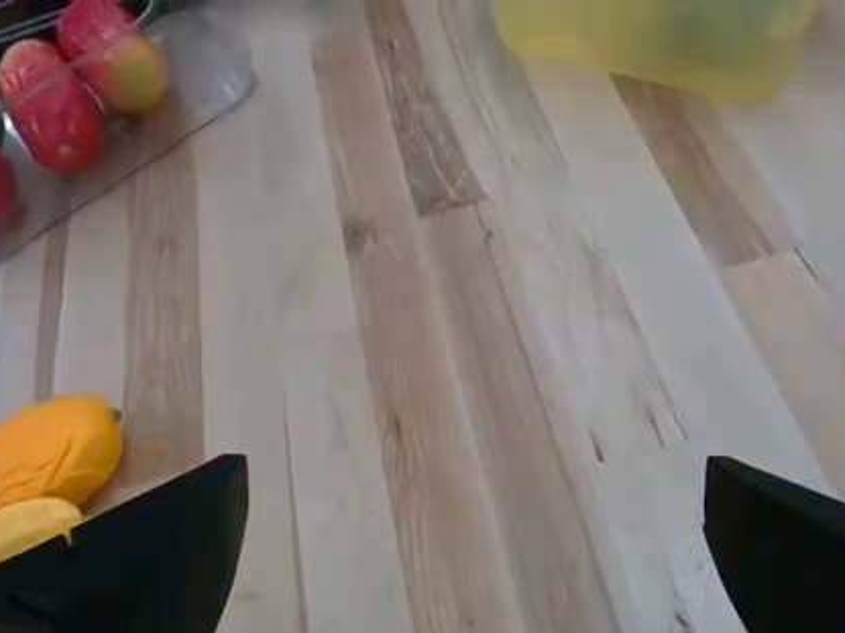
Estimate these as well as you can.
Which direction in the picture, right or left, would the red fruit at (x=58, y=119) travel if it were pushed directly away from the gripper?
Left
In the OpenGL convention, where the camera looks down the negative z axis, which object has the more negative z value, the yellow-green fruit at (x=35, y=520) or the red fruit at (x=58, y=119)?
The red fruit
Would it be accurate to say the apple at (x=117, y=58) is farther from the camera than the yellow-green fruit at (x=35, y=520)?
Yes
To centre the apple in the next shot, should the wrist yaw left or right?
Left
